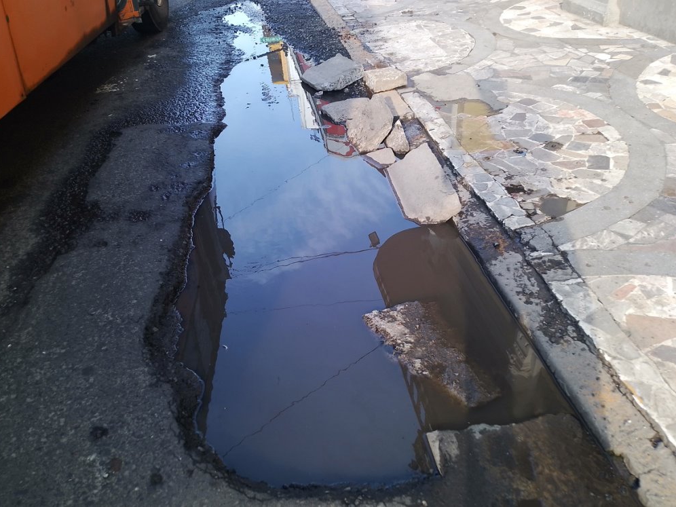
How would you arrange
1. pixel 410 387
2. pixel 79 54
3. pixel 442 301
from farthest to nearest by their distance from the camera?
1. pixel 79 54
2. pixel 442 301
3. pixel 410 387

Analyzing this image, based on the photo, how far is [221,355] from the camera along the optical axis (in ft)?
10.5

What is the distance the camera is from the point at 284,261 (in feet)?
13.0

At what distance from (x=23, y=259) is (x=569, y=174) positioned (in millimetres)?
4295

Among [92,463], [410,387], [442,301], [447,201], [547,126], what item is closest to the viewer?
[92,463]

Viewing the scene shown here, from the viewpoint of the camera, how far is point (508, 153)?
487 centimetres

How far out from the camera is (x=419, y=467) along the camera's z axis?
250cm

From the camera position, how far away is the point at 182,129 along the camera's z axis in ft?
18.4

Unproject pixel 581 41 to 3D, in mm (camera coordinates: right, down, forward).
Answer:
(3336, -2904, 7305)

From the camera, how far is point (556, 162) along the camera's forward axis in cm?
467

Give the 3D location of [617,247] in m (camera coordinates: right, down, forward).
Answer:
(1.91, -0.04, 3.65)

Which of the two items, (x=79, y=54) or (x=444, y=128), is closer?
(x=444, y=128)

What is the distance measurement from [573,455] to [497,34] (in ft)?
22.5

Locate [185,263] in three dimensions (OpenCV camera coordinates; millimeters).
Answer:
(-1105, 69, 3824)

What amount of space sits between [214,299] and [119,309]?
61 cm

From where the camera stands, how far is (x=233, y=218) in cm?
445

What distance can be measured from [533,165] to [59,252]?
3885mm

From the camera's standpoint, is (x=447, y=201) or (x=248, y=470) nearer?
(x=248, y=470)

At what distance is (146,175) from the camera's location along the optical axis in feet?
15.5

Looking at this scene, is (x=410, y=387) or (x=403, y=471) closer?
(x=403, y=471)

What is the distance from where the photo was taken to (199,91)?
6.51 metres

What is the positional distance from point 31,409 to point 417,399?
2.00 meters

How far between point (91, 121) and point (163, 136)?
96cm
